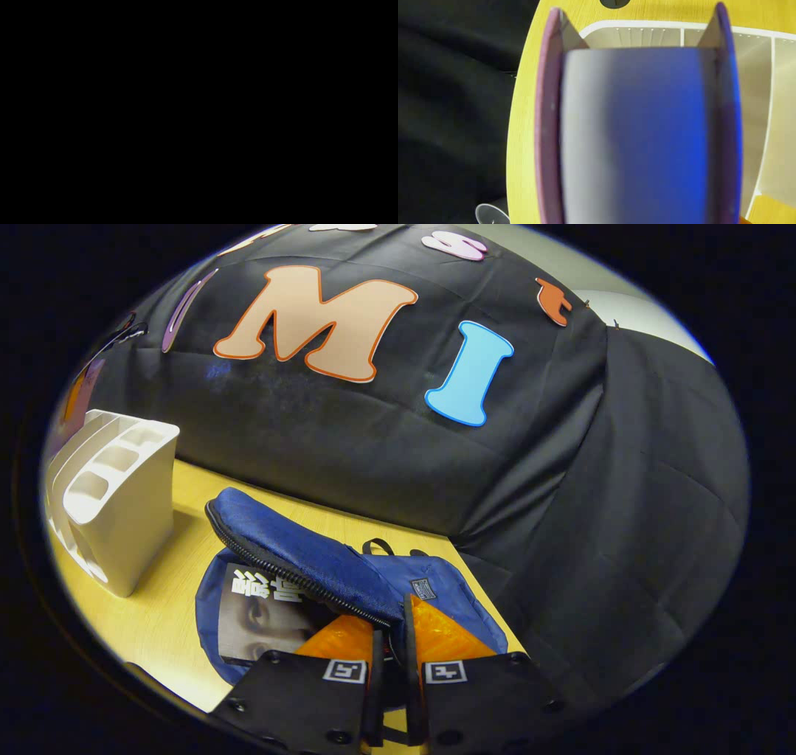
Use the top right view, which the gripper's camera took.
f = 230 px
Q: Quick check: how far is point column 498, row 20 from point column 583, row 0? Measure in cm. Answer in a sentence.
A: That's roughly 25.1 centimeters.
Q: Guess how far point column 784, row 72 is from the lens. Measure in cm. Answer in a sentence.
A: Its depth is about 21.7 centimeters.
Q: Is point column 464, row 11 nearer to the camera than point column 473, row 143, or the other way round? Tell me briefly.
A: point column 464, row 11
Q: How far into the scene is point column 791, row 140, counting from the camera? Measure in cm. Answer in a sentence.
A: It's 20.9 centimeters away.
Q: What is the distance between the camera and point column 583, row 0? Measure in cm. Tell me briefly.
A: Maybe 38.3 centimeters.
